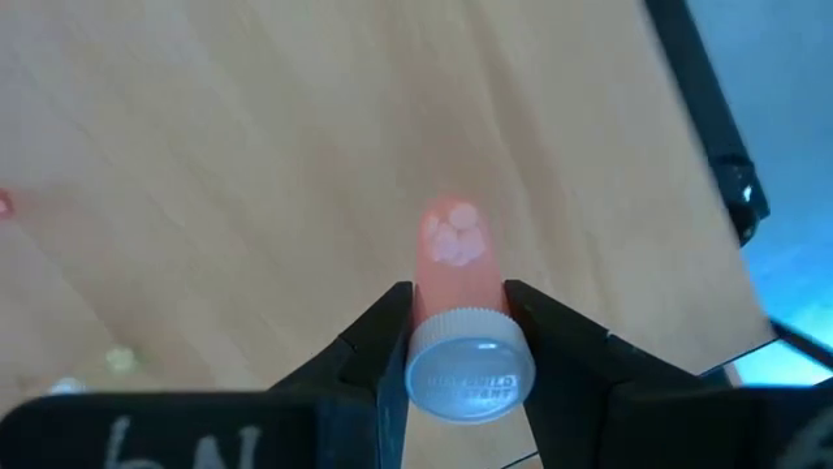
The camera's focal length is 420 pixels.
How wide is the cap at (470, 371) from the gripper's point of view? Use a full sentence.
The real width of the cap at (470, 371) is roughly 25 millimetres.
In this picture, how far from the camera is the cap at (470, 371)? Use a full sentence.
The distance between the camera and the cap at (470, 371) comes out to 83 millimetres.
